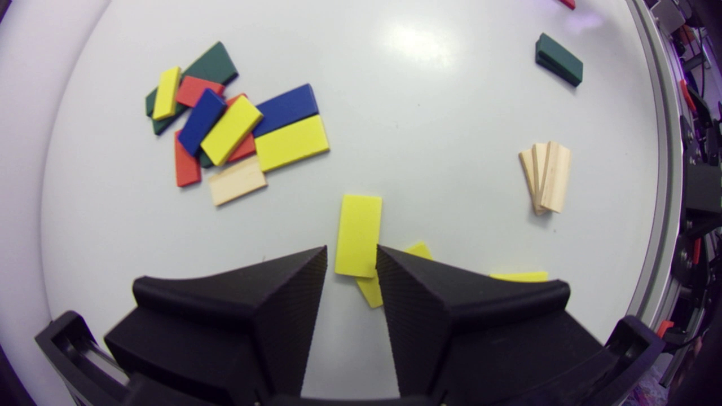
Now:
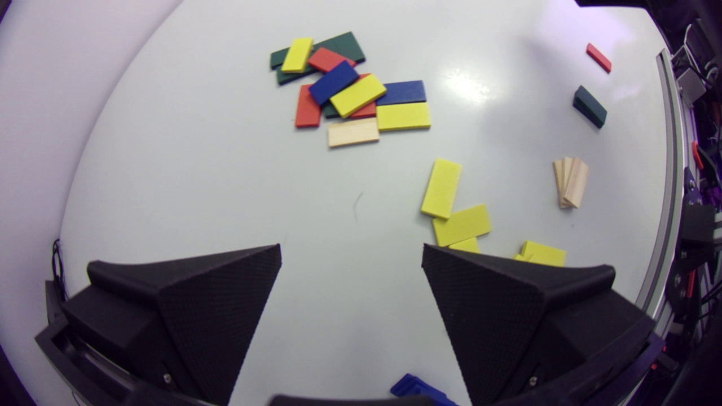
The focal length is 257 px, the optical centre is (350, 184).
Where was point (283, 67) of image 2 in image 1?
[154, 115]
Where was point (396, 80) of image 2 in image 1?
[275, 93]
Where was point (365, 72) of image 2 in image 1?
[236, 94]
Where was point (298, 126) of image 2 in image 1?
[180, 185]
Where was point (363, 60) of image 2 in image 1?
[235, 75]
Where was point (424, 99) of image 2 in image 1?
[315, 111]
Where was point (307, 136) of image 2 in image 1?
[192, 195]
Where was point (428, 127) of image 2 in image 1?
[328, 150]
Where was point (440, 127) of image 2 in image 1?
[347, 144]
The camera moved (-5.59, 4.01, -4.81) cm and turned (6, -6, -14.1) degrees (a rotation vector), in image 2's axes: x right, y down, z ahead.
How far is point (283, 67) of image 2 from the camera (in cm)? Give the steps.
In image 1: (154, 115)
Lens distortion: too large to triangulate
Depth ≈ 22.0 cm
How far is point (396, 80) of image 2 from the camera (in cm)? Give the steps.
In image 1: (275, 93)
Lens distortion: too large to triangulate
Depth ≈ 20.8 cm
